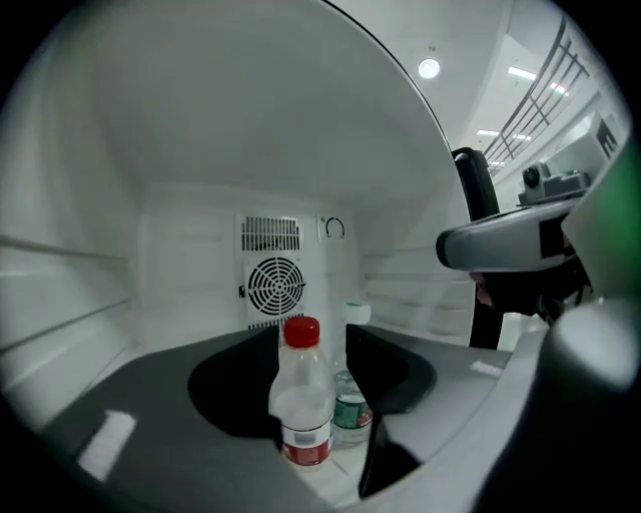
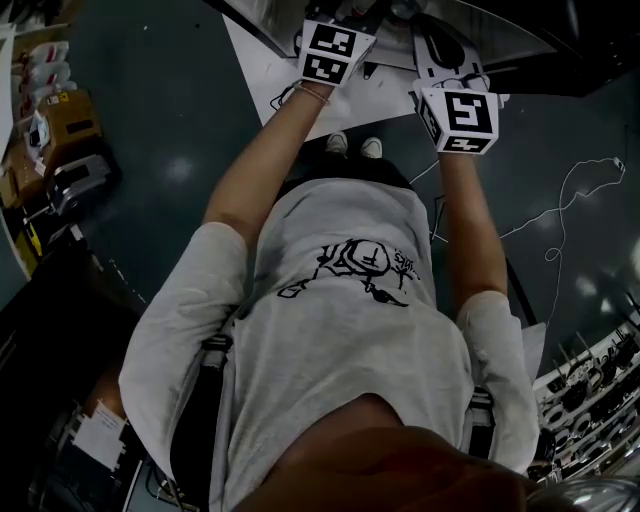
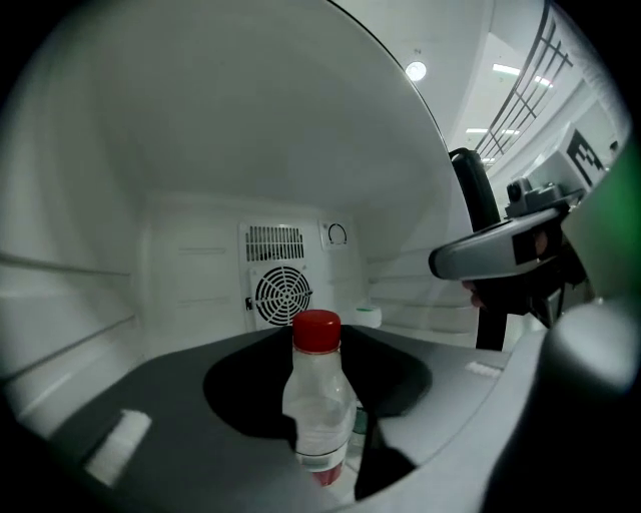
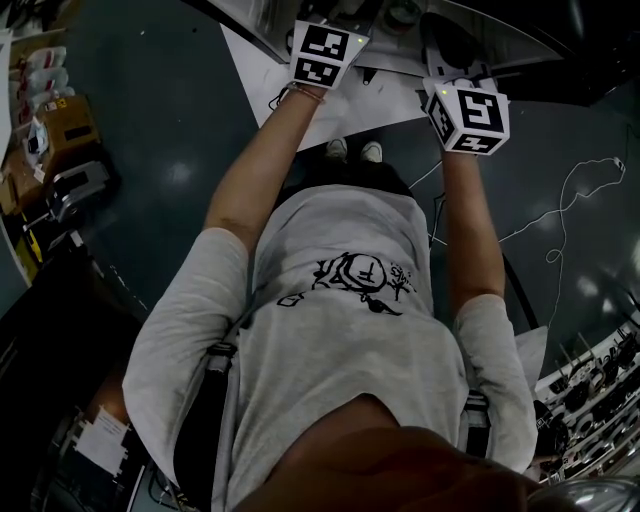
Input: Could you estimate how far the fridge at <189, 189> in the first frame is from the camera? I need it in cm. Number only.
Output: 15.1
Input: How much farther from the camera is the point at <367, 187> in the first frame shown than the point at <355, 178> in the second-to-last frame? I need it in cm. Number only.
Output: 3.2
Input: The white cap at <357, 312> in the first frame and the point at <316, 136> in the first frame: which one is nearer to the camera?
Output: point at <316, 136> in the first frame
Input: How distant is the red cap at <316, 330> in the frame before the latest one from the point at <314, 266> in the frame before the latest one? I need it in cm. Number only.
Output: 15.8
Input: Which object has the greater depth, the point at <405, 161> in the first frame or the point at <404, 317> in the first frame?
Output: point at <404, 317> in the first frame
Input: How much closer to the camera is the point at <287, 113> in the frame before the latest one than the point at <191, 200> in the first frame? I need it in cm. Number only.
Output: 6.9
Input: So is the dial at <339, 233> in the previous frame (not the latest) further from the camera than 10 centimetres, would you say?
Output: Yes.
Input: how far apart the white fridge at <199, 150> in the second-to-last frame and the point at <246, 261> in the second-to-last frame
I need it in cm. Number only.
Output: 13.4
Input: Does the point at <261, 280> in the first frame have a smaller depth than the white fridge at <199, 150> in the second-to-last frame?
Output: No.
